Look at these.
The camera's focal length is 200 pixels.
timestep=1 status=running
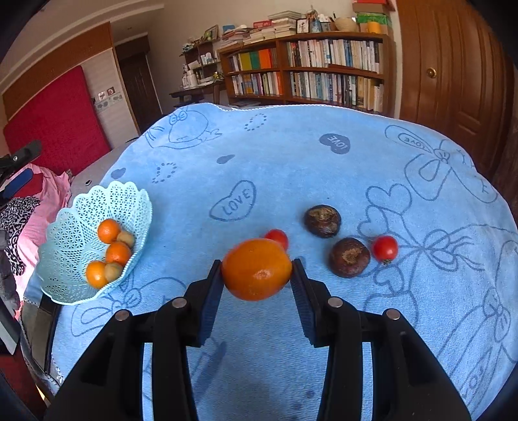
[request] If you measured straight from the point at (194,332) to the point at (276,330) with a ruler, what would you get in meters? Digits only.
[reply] 0.111
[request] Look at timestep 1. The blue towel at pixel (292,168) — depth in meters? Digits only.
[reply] 0.304
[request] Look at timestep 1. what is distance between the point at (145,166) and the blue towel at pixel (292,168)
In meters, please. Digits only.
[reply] 0.286
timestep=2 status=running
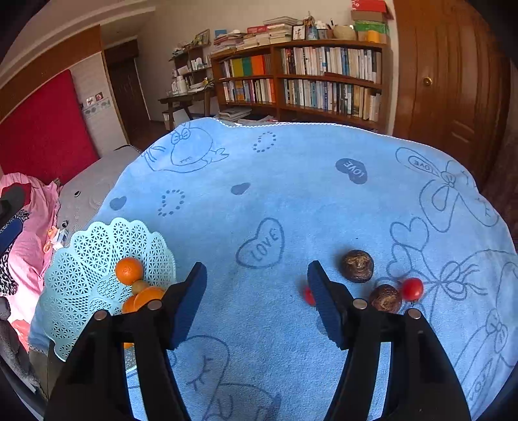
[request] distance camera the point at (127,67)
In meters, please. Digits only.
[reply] 3.344
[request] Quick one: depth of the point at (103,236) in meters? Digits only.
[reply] 0.231
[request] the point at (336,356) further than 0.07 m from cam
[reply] Yes
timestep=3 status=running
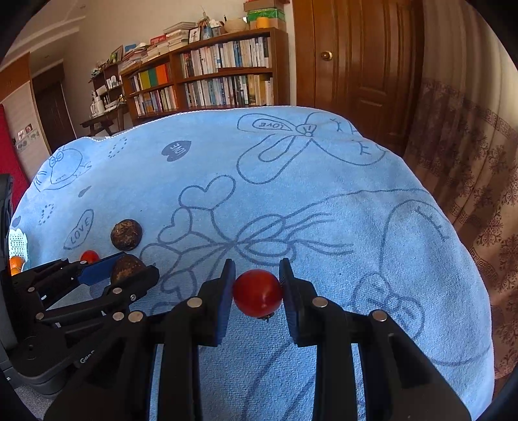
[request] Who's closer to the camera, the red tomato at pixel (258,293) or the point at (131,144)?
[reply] red tomato at pixel (258,293)
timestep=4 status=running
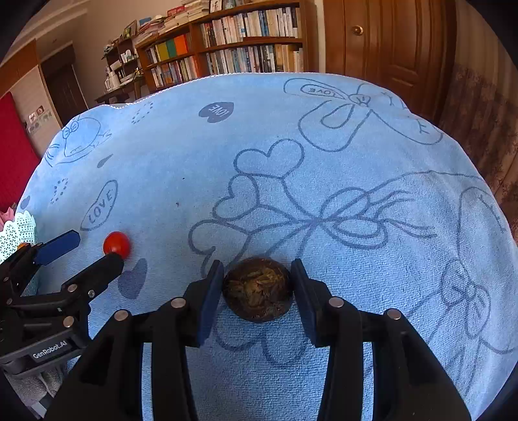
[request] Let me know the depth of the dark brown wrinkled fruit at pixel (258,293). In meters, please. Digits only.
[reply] 0.101
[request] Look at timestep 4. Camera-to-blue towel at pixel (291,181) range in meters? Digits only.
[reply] 0.179
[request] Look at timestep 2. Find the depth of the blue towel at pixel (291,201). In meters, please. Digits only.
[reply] 0.300
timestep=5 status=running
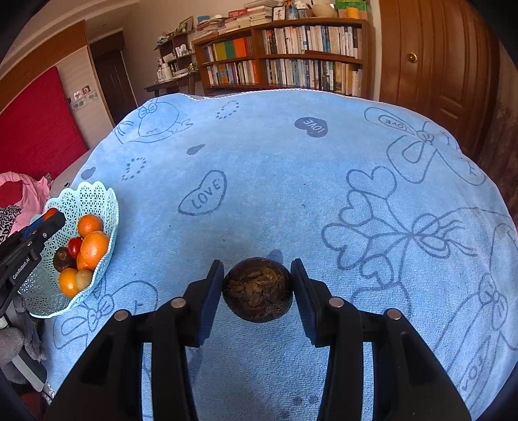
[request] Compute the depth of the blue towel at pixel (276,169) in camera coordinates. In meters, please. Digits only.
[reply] 0.259
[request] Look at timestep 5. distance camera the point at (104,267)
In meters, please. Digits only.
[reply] 0.156
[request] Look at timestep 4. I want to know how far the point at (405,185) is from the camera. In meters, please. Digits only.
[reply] 0.161
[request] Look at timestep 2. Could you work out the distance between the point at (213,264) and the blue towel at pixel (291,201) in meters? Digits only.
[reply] 0.148
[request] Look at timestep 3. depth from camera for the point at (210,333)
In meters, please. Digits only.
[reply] 0.062
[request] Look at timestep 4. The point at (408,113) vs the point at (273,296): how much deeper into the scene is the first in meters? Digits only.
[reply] 0.139
